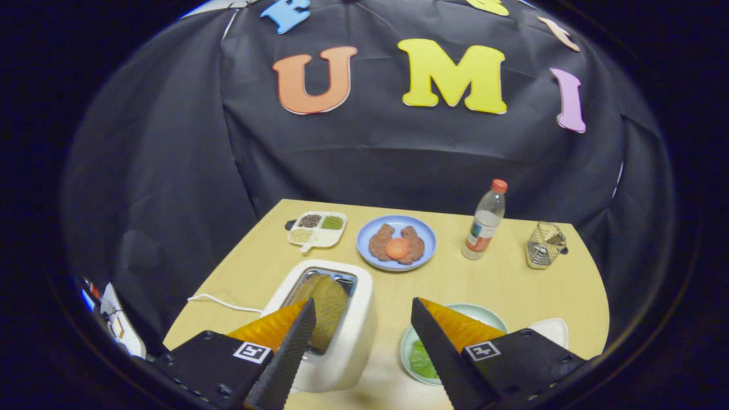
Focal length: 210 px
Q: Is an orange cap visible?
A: Yes.
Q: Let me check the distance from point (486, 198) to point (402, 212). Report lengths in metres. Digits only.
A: 0.31
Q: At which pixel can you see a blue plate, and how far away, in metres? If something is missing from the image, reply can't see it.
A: (396, 242), 0.50 m
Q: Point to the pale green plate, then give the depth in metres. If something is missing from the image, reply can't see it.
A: (485, 312), 0.29 m
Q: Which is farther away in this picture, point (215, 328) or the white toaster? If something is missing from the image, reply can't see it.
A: point (215, 328)
